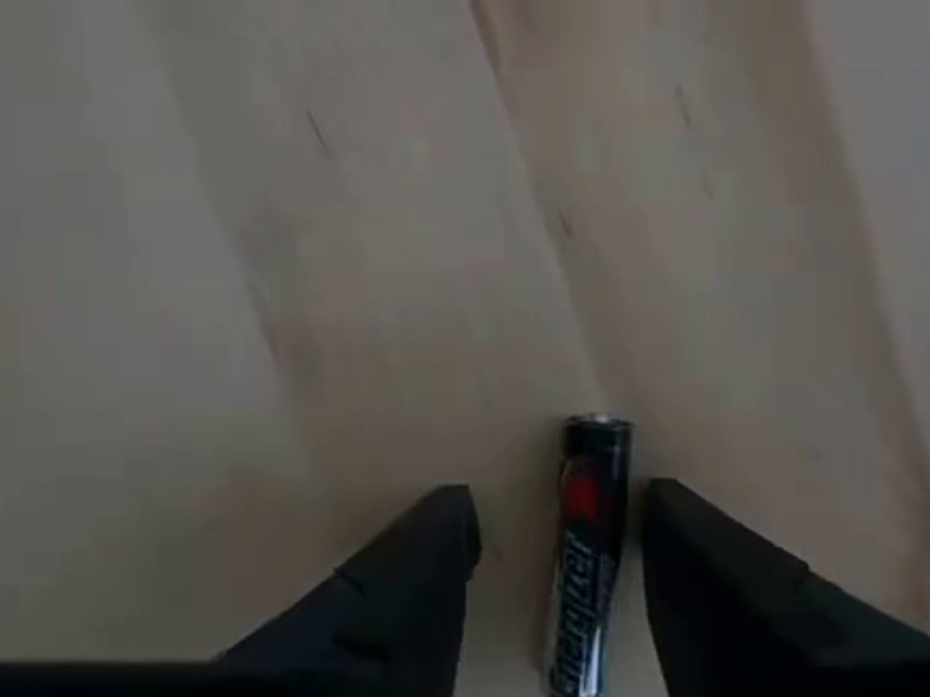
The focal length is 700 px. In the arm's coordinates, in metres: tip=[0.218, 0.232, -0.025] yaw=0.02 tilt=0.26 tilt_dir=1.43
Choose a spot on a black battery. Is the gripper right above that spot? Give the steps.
Black battery: pixel (589, 561)
Spot straight below the gripper: (539, 505)
Offset right in the picture ≈ 0.004 m
Offset up in the picture ≈ -0.003 m
Picture right, in the arm's axes = (cos(yaw), sin(yaw)) = (cos(0.02), sin(0.02)) = (1.000, 0.020)
Picture up, in the arm's axes = (-sin(yaw), cos(yaw)) = (-0.020, 1.000)
Move = offset right · picture right + offset up · picture up = 0.004 · (1.000, 0.020) + (-0.003) · (-0.020, 1.000) = (0.004, -0.003) m
Target = tip + move = (0.218, 0.232) + (0.004, -0.003) = (0.222, 0.229) m
Length of the move = √(0.004² + (-0.003)²) = 0.005 m
Lined up (within 0.02 m)? 0.005 < 0.02, so yes
